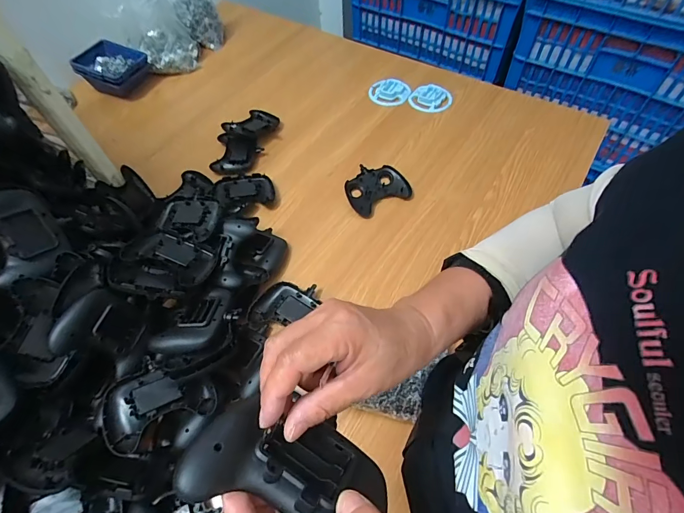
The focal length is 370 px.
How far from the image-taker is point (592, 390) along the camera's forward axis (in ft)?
0.558

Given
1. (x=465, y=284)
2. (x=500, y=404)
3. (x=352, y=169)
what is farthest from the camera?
(x=352, y=169)

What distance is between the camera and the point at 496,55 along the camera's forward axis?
1181mm

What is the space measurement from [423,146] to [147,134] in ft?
2.101

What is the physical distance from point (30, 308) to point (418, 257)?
1.838ft

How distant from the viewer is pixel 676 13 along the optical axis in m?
0.859

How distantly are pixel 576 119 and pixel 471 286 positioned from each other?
84.8 centimetres

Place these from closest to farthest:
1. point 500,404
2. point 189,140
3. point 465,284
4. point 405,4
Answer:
point 500,404 → point 465,284 → point 189,140 → point 405,4

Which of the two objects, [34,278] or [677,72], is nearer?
[34,278]

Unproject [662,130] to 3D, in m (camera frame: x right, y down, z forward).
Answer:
(0.898, -0.355, 1.039)

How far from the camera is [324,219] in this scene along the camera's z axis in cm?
72.3

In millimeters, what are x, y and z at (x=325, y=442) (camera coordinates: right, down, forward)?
(-11, 124, 248)

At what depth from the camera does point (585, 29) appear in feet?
3.107

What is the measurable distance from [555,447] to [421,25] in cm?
133.8

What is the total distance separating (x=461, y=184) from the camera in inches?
30.49

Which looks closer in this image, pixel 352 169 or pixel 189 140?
pixel 352 169

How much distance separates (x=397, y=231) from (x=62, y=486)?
1.904ft

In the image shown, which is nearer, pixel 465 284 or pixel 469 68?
pixel 465 284

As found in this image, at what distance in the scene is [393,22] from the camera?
1.271 meters

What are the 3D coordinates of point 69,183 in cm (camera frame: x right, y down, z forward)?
(-45.2, -12.1, 61.5)

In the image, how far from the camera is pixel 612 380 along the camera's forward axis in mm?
167

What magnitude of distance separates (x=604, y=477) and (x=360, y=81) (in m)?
0.977

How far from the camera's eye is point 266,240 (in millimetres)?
666
